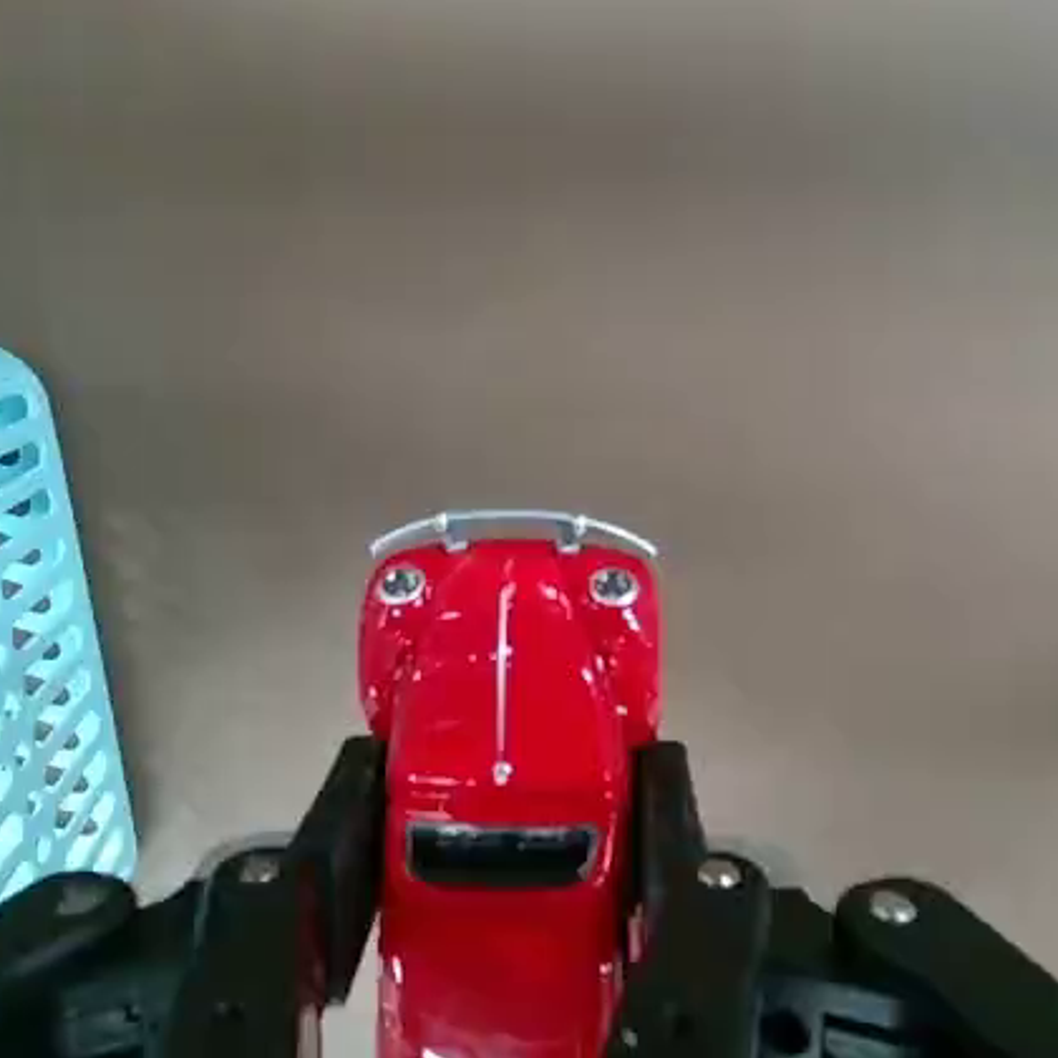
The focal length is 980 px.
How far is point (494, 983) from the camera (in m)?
0.13
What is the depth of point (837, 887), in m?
0.47
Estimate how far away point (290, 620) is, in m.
0.42
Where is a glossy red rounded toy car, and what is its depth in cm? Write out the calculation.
Location: (505, 862)
Opposite edges: (389, 787), (631, 787)
Size in pixels = 631 - 389 = 242 px
Real size ~ 3.2 cm
Distance from the camera = focal length * real size / size in pixels = 980 * 3.2 / 242 = 13.0 cm
